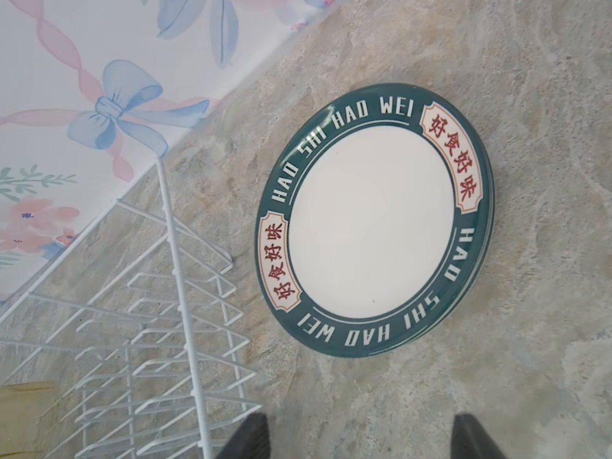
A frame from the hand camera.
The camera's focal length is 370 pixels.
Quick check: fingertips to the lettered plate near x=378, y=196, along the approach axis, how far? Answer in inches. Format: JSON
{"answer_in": 8.5}
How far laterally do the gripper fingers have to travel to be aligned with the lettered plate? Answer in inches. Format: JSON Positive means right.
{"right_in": 0.7}
